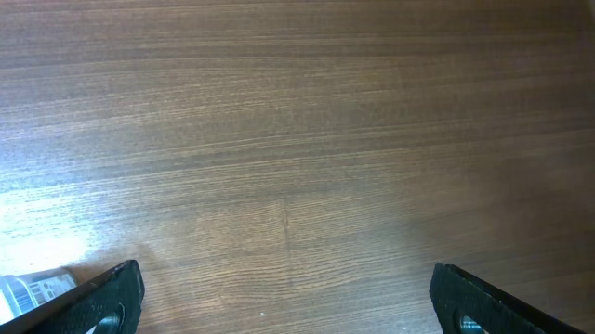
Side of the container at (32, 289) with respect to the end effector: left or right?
left
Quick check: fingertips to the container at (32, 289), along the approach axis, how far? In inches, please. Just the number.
3.8
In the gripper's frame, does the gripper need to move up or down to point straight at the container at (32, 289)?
down
